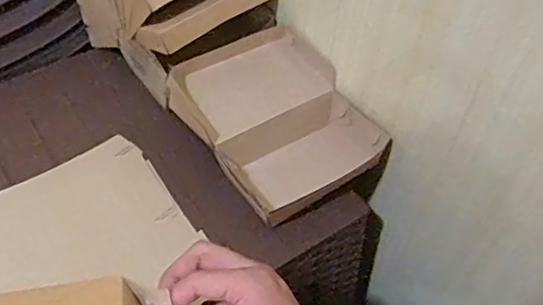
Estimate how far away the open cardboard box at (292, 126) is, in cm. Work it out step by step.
Edges: (219, 48), (334, 190)
Physical span: about 23.0 cm
Apparent span = sqrt((334 - 219)^2 + (190 - 48)^2) = 183 px
Focal length: about 570 px
Distance = focal length * physical span / apparent span = 570 * 23.0 / 183 = 71.6 cm
